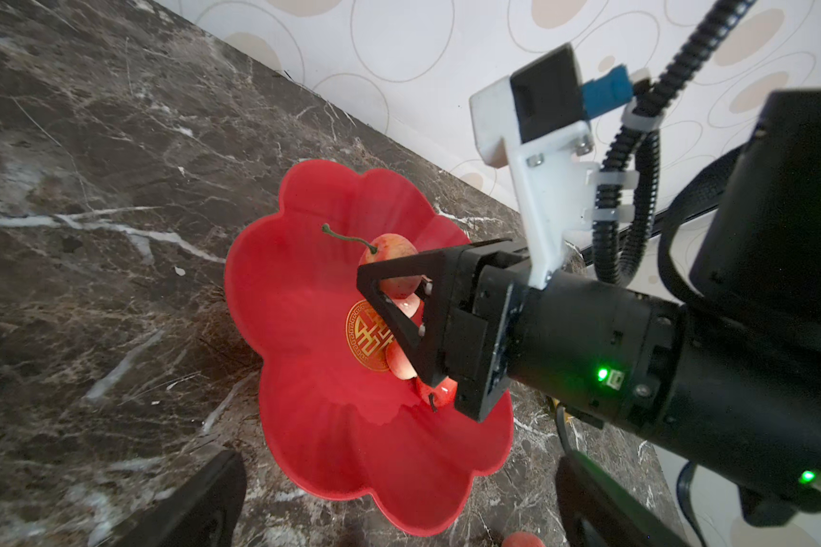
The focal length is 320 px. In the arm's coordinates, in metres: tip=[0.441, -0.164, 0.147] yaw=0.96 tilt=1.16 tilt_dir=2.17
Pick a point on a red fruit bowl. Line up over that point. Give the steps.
Red fruit bowl: at (354, 434)
Spot straight below the gripper: (290, 480)
Gap right in the picture ≈ 0.054 m
Gap up in the picture ≈ 0.028 m
Picture right, in the arm's axes = (cos(yaw), sin(yaw)) = (cos(0.96), sin(0.96)) = (0.574, 0.819)
Picture up, in the arm's axes = (-sin(yaw), cos(yaw)) = (-0.819, 0.574)
Move = gap right × picture right + gap up × picture up = 0.054 × (0.574, 0.819) + 0.028 × (-0.819, 0.574) = (0.008, 0.060) m
New position = tip + move = (0.441, -0.164) + (0.008, 0.060) = (0.449, -0.104) m
Distance to move = √(0.008² + 0.060²) = 0.061 m
Lined up already (within 0.02 m)? 0.061 ≥ 0.02, so no
